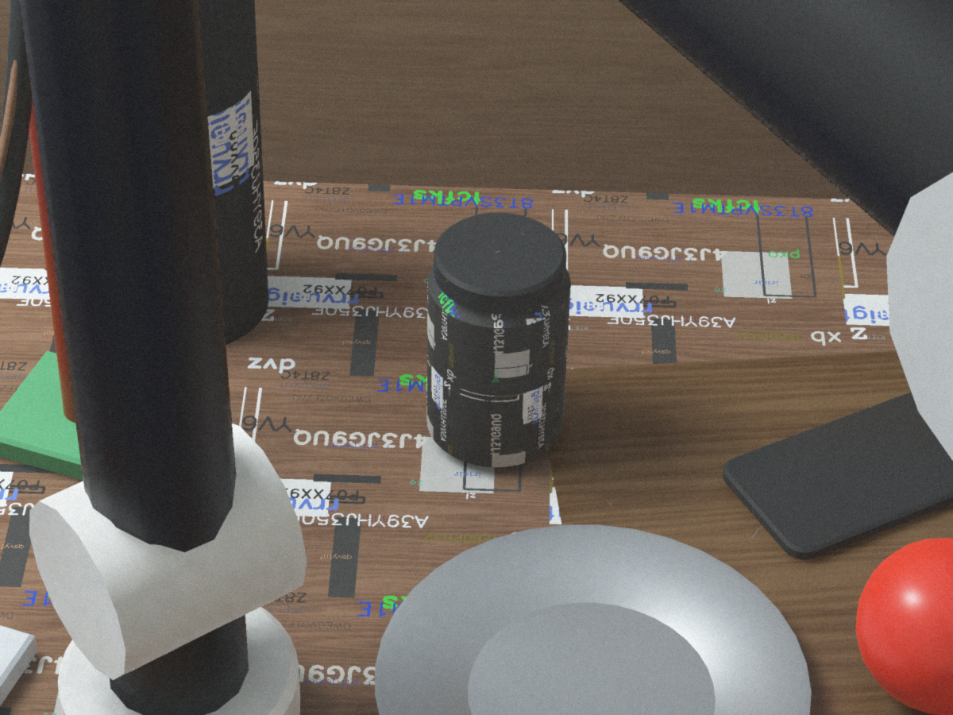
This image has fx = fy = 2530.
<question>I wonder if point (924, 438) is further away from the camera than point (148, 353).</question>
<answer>yes</answer>
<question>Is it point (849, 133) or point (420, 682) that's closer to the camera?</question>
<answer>point (849, 133)</answer>
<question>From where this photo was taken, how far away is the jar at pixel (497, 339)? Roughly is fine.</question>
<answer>1.3 m</answer>
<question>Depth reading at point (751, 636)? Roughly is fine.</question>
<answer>1.2 m</answer>
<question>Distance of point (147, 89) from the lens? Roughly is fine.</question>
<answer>0.9 m</answer>
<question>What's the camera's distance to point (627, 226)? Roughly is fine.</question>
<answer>1.5 m</answer>
